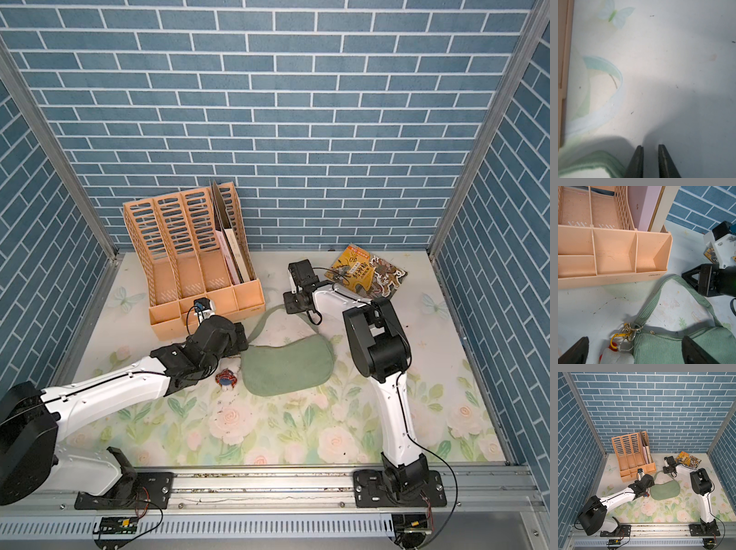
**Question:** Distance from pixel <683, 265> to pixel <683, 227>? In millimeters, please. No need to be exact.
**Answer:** roughly 187 millimeters

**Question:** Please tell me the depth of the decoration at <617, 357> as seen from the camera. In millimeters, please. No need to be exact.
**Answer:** roughly 157 millimeters

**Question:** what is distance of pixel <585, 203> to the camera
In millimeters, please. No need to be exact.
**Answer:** roughly 303 millimeters

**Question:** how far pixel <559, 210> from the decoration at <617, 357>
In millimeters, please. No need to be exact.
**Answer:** roughly 350 millimeters

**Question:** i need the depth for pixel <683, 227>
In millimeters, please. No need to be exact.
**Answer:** roughly 449 millimeters

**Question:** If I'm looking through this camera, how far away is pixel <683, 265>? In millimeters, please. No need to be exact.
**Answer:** roughly 348 millimeters

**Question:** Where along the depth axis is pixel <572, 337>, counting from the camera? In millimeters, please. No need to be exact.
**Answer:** roughly 157 millimeters

